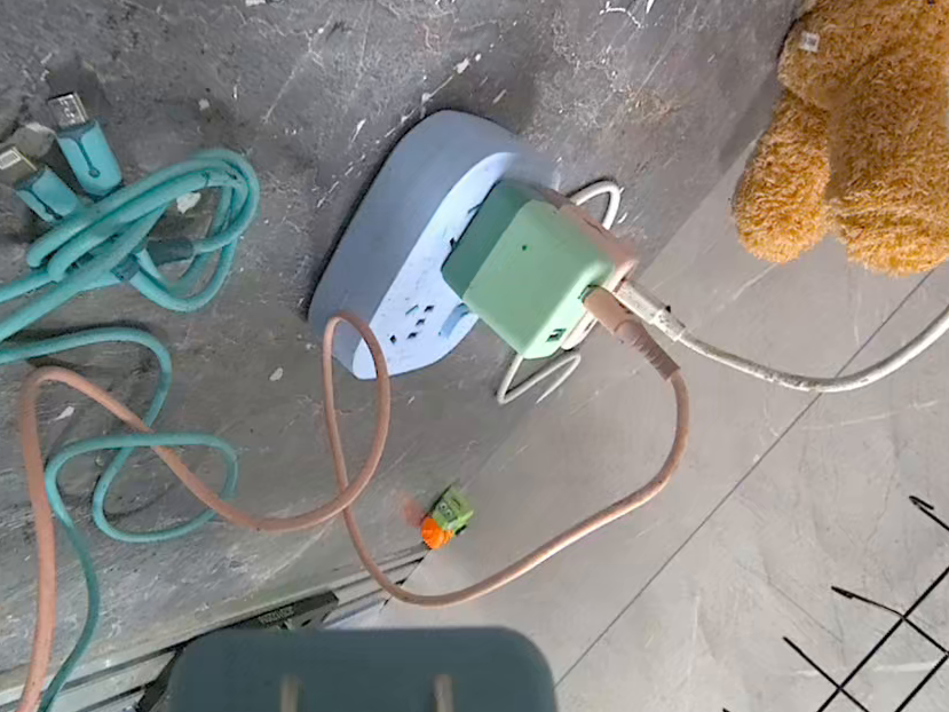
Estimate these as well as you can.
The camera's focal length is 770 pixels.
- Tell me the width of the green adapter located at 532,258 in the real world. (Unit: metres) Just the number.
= 0.048
